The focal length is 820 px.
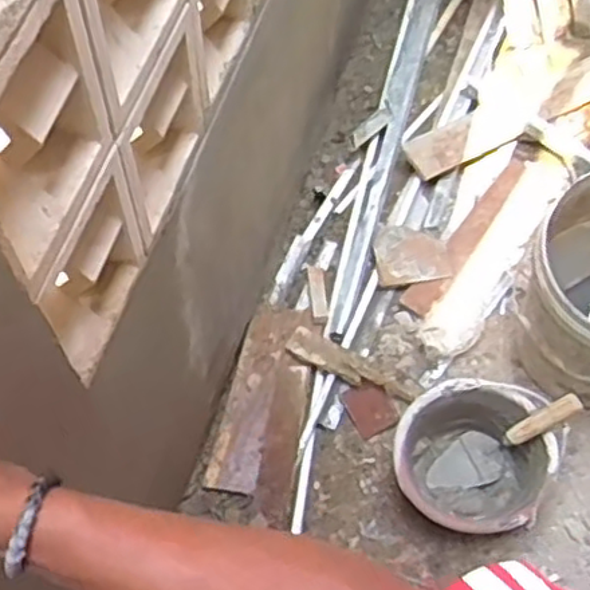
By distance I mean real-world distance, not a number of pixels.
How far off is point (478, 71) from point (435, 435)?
801mm

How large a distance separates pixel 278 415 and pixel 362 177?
21.11 inches

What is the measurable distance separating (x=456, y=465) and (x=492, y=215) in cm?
51.7

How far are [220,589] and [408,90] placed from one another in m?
1.49

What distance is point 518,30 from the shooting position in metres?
1.78

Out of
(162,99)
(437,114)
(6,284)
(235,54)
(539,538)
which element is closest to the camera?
(6,284)

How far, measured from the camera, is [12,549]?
1.275 feet

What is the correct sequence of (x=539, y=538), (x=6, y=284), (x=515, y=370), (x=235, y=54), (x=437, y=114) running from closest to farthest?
(x=6, y=284) → (x=235, y=54) → (x=539, y=538) → (x=515, y=370) → (x=437, y=114)

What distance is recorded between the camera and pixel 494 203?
1.61 metres

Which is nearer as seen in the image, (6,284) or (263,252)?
(6,284)

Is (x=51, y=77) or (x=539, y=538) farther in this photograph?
(x=539, y=538)

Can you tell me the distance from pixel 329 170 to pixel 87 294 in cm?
92.3

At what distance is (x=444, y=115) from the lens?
1740mm

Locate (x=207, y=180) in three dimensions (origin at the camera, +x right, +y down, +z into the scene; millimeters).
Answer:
(-114, -145, 1072)

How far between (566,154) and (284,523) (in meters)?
0.91

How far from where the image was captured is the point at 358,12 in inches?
72.89

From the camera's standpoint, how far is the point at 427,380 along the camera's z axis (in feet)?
4.81

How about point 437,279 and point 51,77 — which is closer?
point 51,77

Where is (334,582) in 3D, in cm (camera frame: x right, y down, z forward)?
(2.0, 14.7, 40.9)

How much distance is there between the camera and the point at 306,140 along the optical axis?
1.67 meters

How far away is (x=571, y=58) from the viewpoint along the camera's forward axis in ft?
6.05

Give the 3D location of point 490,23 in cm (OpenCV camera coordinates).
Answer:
(40.3, -55.9, 180.4)

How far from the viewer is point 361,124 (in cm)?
171.9
